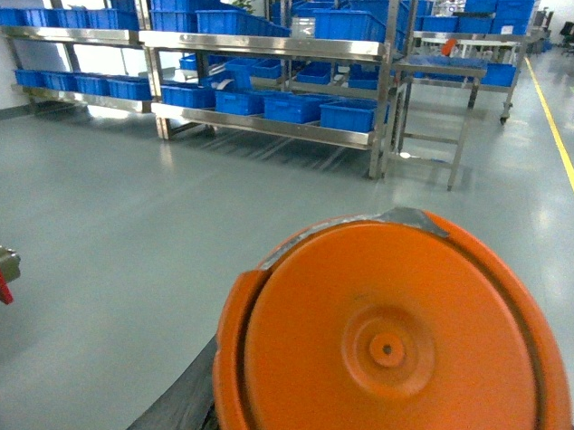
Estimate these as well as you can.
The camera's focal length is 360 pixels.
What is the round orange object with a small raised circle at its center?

It looks like a round plastic cap or lid.

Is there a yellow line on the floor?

Yes, a yellow line runs along the floor.

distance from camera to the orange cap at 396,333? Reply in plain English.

The depth is 85 millimetres.

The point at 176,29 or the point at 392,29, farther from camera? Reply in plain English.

The point at 176,29 is deeper.

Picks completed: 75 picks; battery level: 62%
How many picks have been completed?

75 picks

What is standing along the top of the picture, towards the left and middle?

It is metal shelving holding plastic bins.

